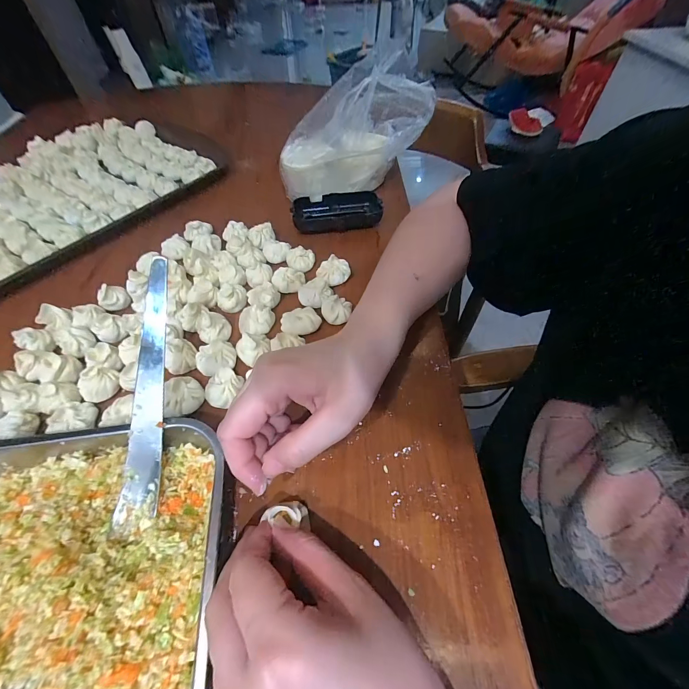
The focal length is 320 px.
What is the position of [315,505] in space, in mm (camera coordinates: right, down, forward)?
(-20, 114, 226)

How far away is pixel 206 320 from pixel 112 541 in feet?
0.571

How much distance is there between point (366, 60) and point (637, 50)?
5.037 ft

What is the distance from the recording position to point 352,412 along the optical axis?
200 mm

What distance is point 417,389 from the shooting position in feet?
0.907

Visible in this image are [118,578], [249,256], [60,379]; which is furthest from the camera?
[249,256]

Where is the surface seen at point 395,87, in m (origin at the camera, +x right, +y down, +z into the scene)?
(0.066, -0.332, 0.412)

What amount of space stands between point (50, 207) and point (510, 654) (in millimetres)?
646

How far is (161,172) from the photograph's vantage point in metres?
0.485

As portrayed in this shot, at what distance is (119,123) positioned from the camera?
0.567 m

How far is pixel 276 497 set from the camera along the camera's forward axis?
0.748 feet

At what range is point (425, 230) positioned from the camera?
285mm

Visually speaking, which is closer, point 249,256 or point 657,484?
point 657,484

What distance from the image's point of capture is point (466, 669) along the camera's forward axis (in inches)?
6.98

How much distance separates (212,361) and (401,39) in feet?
1.430

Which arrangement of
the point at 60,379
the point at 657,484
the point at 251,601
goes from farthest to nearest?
the point at 60,379 → the point at 657,484 → the point at 251,601

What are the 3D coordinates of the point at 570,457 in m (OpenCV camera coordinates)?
(0.191, 0.095, 0.270)

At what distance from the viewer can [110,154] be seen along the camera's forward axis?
0.504m

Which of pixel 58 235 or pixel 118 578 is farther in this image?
pixel 58 235

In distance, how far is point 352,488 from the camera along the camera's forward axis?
23.2 cm

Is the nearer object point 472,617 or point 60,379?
point 472,617

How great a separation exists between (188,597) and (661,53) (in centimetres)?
200.8

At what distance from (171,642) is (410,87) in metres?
0.566
